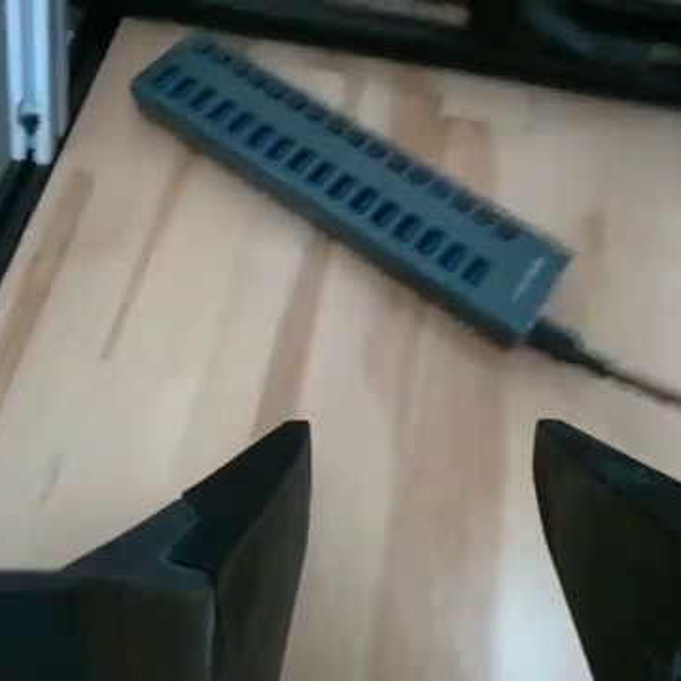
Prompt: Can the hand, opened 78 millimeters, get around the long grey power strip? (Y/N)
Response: Y

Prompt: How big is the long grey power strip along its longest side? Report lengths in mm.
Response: 225

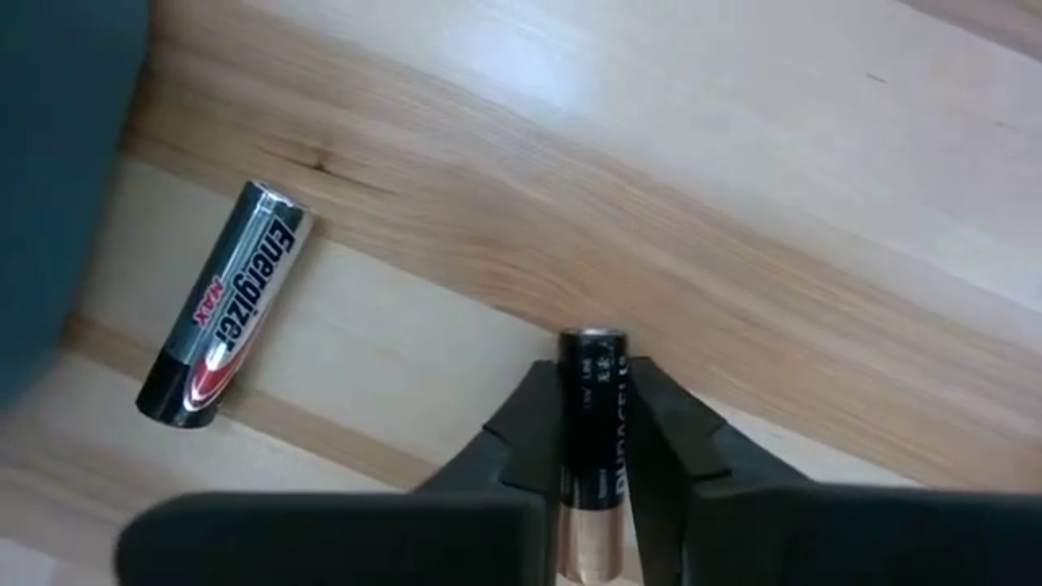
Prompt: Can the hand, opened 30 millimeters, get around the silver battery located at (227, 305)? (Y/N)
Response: Y

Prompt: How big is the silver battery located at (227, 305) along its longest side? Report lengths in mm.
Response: 48

